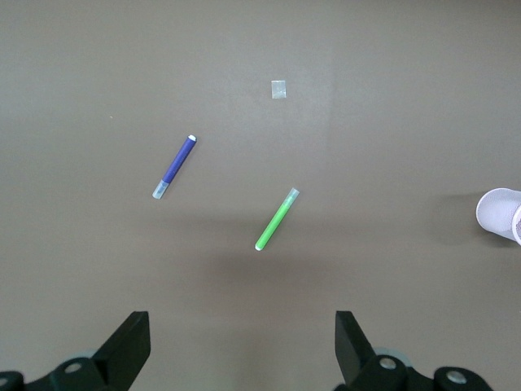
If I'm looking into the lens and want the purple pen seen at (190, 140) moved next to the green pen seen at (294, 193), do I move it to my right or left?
left

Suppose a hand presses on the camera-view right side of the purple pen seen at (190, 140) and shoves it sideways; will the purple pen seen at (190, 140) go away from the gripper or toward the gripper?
away from the gripper

